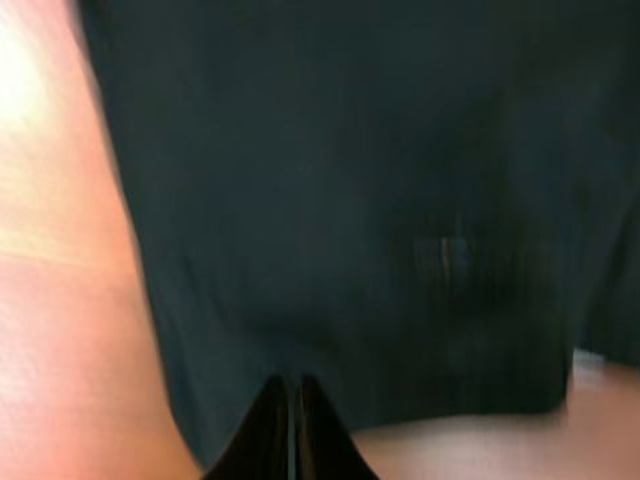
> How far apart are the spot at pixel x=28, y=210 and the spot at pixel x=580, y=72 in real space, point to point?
Approx. 276 millimeters.
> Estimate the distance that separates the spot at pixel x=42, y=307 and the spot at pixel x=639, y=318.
Approx. 346 millimeters.
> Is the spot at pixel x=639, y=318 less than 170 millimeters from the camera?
No.
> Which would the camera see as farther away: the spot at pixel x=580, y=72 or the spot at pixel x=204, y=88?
The spot at pixel x=580, y=72.
